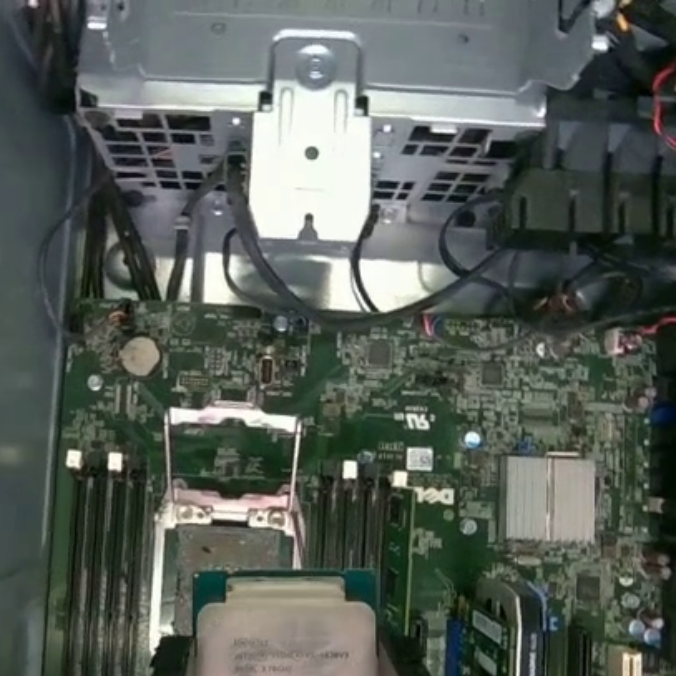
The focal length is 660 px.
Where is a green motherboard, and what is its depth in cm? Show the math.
Pixel: (437, 455)
Edge pixels: (55, 511), (646, 523)
Apparent size = √((646 - 55)² + (523 - 511)²) = 591 px
Physical size ≈ 30.0 cm
Distance from the camera = focal length · physical size / apparent size = 660 · 30.0 / 591 = 33.5 cm
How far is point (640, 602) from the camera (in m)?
0.326
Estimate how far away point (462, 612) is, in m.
0.317
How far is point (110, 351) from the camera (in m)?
0.343
